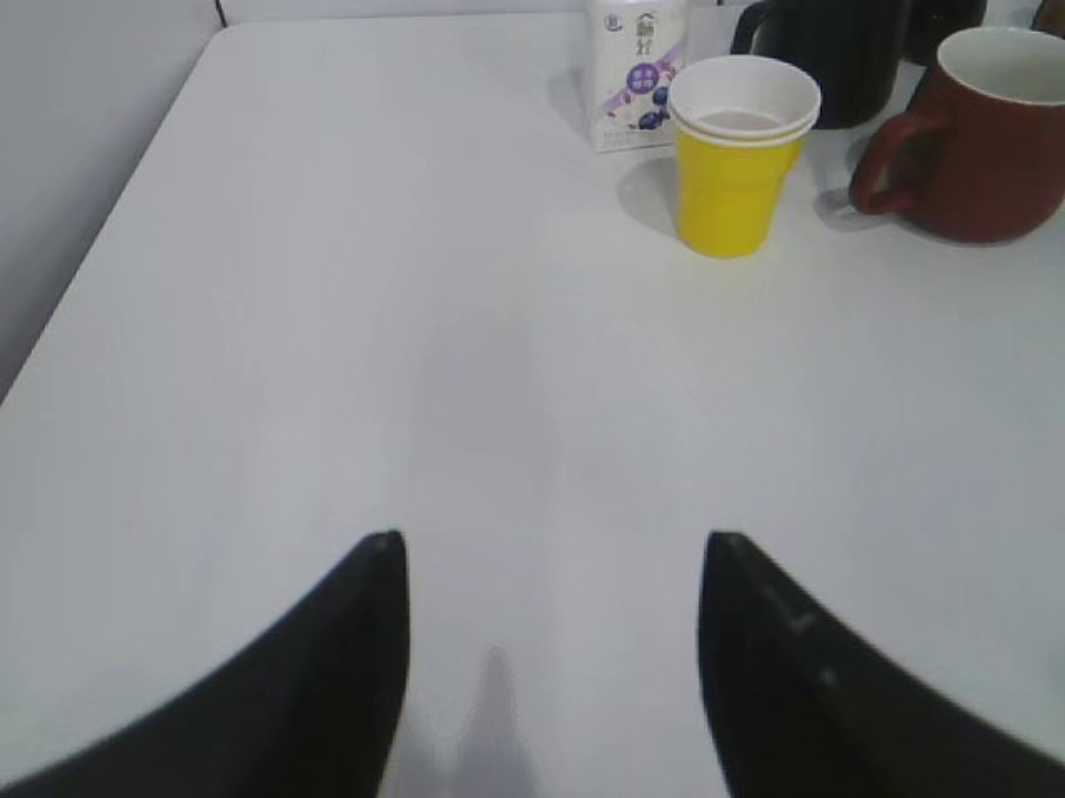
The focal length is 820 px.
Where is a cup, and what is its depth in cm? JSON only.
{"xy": [974, 157], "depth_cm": 40.4}
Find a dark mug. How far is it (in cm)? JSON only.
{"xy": [844, 42], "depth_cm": 47.9}
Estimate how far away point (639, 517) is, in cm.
33.0
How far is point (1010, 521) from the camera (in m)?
0.32
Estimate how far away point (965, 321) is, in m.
0.40
